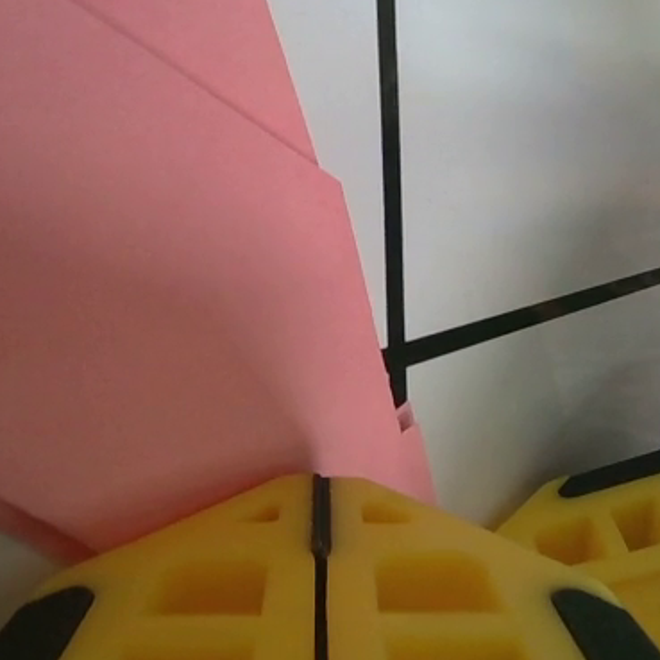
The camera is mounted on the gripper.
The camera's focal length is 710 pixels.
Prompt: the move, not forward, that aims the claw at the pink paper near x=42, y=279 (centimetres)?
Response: 2.9 cm to the left and 3.8 cm up

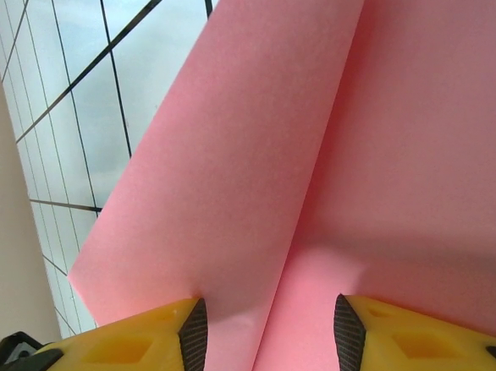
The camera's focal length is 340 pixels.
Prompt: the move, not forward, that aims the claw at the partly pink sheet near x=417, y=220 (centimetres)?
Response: 3.4 cm to the right and 3.1 cm up

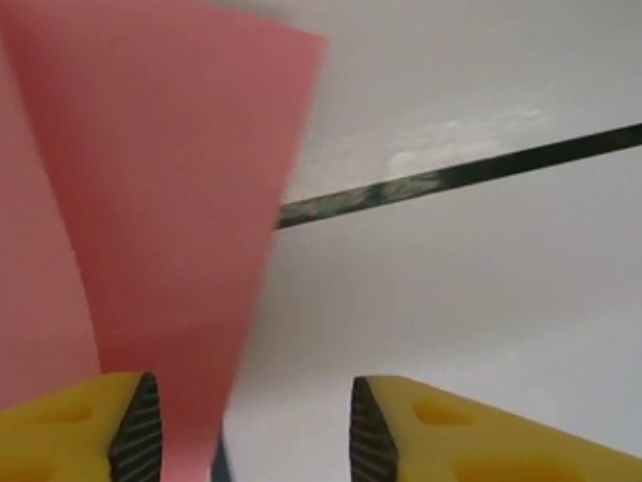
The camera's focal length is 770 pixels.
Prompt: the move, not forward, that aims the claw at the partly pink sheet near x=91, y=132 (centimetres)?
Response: 2.8 cm to the left and 1.5 cm up

